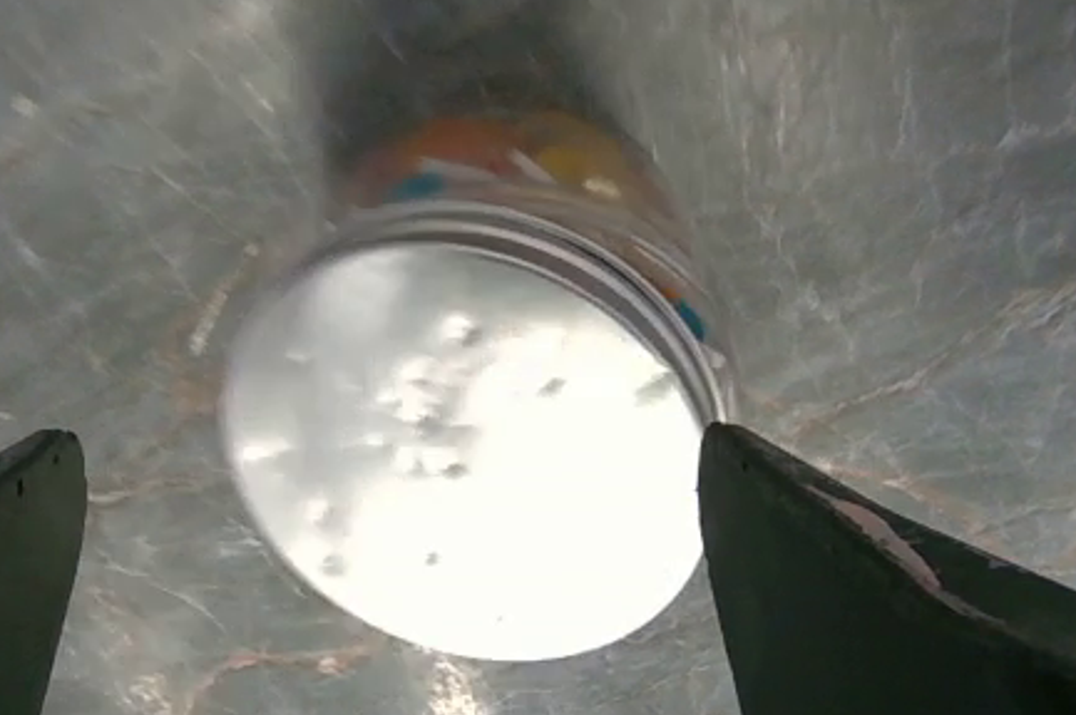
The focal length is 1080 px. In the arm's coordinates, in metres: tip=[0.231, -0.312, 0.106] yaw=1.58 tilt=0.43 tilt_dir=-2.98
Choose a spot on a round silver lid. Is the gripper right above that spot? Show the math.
Round silver lid: pixel (458, 428)
Going straight down, the gripper lands at: (396, 373)
Offset right in the picture ~ 0.010 m
Offset up in the picture ~ -0.010 m
Picture right, in the arm's axes = (cos(yaw), sin(yaw)) = (cos(1.58), sin(1.58)) = (-0.009, 1.000)
Picture up, in the arm's axes = (-sin(yaw), cos(yaw)) = (-1.000, -0.009)
Move = offset right * picture right + offset up * picture up = 0.010 * (-0.009, 1.000) + (-0.010) * (-1.000, -0.009) = (0.010, 0.010) m
Goal = tip + move = (0.231, -0.312) + (0.010, 0.010) = (0.241, -0.302) m
Length of the move = sqrt(0.010**2 + 0.010**2) = 0.014 m
Lined up (within 0.02 m)? 0.014 < 0.02, so yes
